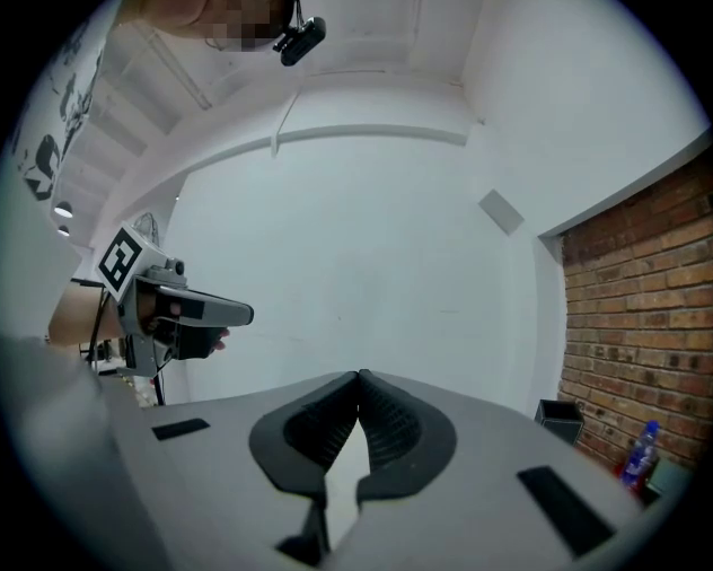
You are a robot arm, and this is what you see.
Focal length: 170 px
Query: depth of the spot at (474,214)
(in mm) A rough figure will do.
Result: Around 791 mm.
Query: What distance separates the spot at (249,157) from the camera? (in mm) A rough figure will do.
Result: Around 1004 mm.
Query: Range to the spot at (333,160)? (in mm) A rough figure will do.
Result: Around 914 mm.
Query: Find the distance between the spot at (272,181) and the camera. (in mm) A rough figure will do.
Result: Around 934 mm.
